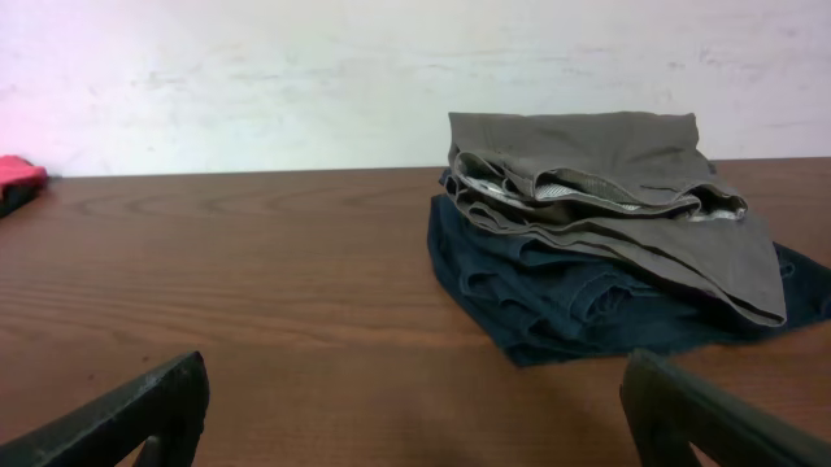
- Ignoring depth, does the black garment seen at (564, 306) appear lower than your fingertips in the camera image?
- No.
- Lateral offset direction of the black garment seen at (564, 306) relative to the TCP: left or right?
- Right.
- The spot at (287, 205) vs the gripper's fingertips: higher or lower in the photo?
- Higher.
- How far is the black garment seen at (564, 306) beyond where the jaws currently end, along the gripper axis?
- Approximately 0.198 meters.
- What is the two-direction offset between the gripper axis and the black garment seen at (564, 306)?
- 0.116 meters right, 0.115 meters down.
